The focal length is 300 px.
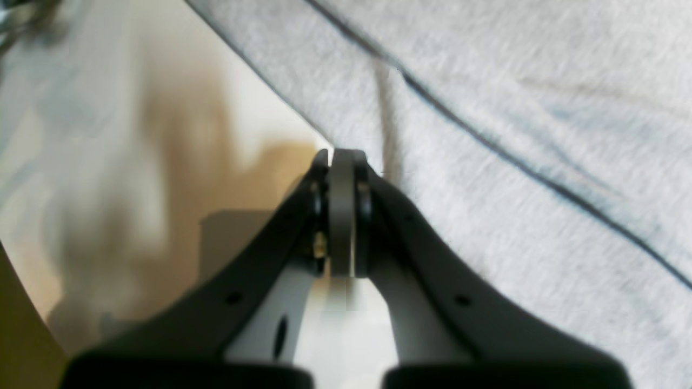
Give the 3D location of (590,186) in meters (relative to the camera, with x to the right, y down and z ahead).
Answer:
(0.106, -0.004, 0.128)

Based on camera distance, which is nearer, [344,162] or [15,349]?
[344,162]

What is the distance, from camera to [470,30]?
0.474 ft

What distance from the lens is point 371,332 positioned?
0.428 feet

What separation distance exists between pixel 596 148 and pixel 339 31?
0.133 m

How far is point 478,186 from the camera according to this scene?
13.3cm

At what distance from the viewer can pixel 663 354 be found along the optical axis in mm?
112

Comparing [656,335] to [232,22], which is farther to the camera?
[232,22]

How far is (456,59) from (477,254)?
93 mm

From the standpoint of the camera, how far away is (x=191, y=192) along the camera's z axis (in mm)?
149

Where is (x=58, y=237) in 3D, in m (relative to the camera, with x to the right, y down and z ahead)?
(-0.152, 0.022, 0.154)

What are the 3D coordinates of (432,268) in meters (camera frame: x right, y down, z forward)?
(0.019, 0.016, 0.065)

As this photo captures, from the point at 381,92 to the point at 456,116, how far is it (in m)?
0.037

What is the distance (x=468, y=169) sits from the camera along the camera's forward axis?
134 millimetres

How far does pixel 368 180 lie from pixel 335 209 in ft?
0.055

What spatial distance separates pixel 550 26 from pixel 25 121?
0.932 ft

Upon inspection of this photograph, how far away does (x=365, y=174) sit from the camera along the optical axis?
0.099 m

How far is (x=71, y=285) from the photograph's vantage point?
5.91 inches

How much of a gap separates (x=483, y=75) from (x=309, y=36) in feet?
0.290

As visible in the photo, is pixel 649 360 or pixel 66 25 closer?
pixel 649 360

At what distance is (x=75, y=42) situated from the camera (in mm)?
169
